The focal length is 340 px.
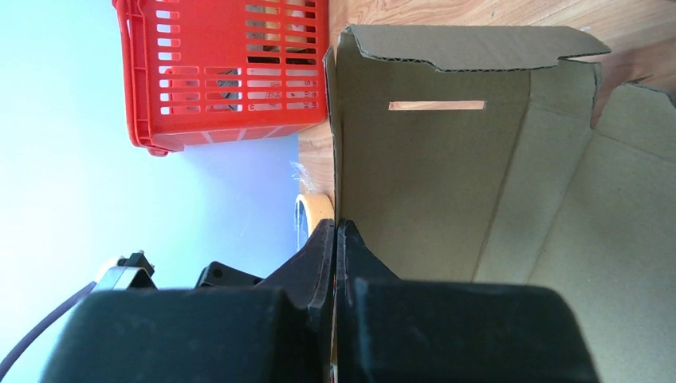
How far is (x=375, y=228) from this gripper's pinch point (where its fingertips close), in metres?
0.027

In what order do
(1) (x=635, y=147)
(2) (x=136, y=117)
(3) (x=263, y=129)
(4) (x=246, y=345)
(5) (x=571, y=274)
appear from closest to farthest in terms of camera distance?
(4) (x=246, y=345)
(1) (x=635, y=147)
(5) (x=571, y=274)
(2) (x=136, y=117)
(3) (x=263, y=129)

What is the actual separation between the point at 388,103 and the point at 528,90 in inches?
2.39

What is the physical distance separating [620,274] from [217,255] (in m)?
0.696

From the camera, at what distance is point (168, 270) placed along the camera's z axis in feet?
2.261

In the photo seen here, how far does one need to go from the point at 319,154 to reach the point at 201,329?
0.514 meters

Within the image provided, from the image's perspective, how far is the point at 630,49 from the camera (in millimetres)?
121

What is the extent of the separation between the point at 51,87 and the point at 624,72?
797 mm

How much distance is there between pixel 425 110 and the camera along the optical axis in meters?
0.141

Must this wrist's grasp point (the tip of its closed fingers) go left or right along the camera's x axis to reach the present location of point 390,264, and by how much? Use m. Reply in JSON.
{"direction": "right", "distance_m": 0.034}

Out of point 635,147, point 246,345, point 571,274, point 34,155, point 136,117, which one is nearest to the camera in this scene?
point 246,345

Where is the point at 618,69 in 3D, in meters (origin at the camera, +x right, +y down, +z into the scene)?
(0.105, -0.044, 0.125)

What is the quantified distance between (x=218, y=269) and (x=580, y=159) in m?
0.245

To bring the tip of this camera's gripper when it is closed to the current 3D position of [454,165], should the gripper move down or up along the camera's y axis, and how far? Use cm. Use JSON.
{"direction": "up", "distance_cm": 2.9}

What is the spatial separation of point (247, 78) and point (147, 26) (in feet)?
0.389

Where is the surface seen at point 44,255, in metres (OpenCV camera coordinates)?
(-0.534, 0.122, 0.623)

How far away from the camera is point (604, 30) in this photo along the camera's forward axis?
129 millimetres

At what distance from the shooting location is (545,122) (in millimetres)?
144

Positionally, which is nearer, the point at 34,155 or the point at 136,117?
the point at 136,117

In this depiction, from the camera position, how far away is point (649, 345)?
0.384ft

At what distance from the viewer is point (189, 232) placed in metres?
0.695

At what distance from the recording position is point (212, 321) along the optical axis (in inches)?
1.26

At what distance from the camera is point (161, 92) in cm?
38.7

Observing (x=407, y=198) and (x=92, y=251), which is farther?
(x=92, y=251)

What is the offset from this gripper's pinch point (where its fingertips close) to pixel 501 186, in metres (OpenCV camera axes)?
(0.086, -0.020, 0.015)

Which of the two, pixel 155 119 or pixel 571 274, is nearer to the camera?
pixel 571 274

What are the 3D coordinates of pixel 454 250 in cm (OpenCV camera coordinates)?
(6.4, 3.2, 18.1)
